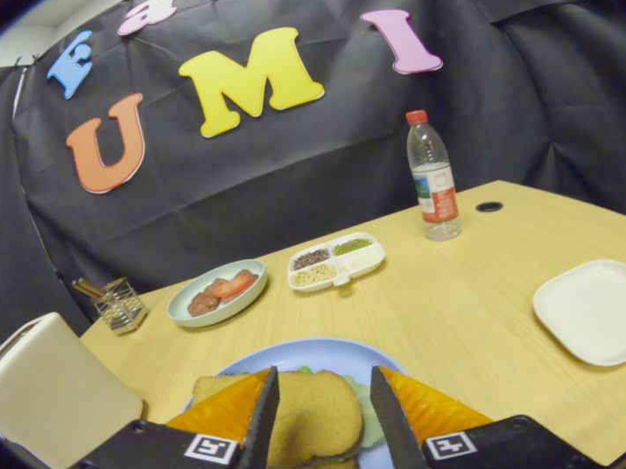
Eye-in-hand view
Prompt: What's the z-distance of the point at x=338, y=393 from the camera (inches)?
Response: 6.0 inches.

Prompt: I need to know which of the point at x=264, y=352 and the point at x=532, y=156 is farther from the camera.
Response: The point at x=532, y=156.

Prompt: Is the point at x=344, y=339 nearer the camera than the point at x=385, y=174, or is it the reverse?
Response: The point at x=344, y=339.

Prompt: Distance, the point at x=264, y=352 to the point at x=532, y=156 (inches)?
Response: 40.1 inches.

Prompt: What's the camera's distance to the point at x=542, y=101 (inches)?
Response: 24.2 inches.

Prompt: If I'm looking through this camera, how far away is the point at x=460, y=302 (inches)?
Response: 10.3 inches.

